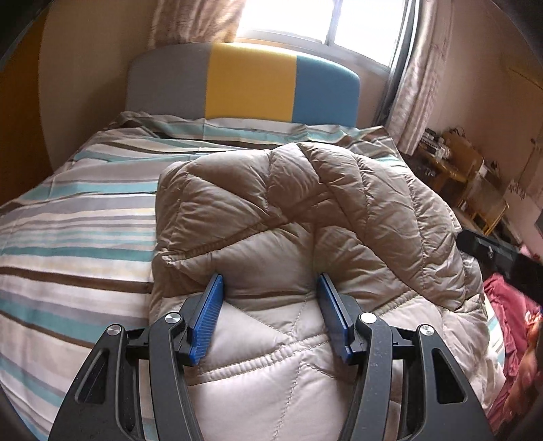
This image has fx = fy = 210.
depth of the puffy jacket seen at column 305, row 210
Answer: 116 mm from the camera.
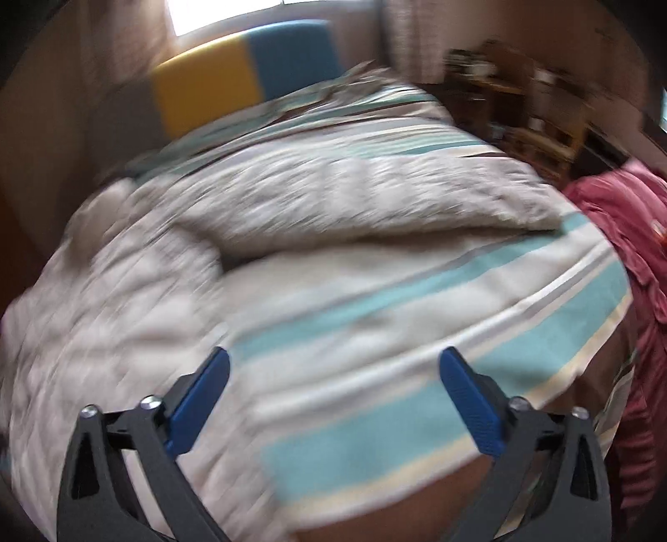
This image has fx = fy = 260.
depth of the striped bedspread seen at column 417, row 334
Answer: 180 mm from the camera.
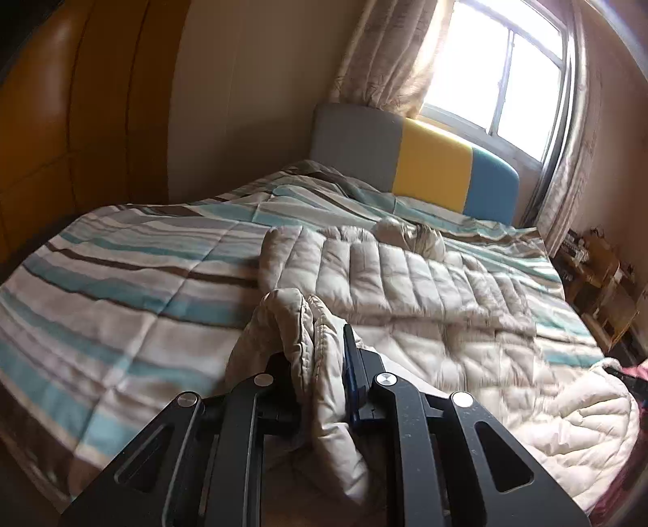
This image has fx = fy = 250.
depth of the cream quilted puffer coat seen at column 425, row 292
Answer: 357 mm from the camera.
